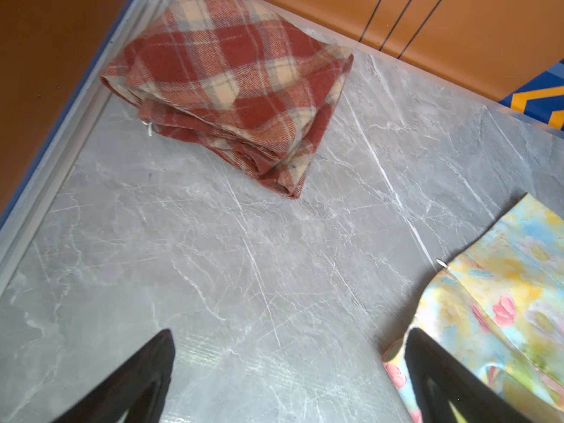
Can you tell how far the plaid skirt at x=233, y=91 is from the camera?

28.3 cm

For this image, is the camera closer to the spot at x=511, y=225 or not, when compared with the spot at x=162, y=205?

no

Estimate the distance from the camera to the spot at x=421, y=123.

35.1 cm

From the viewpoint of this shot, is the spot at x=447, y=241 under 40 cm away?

yes

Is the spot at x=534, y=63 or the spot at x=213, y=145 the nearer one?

the spot at x=213, y=145

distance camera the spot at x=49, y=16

27.0 cm

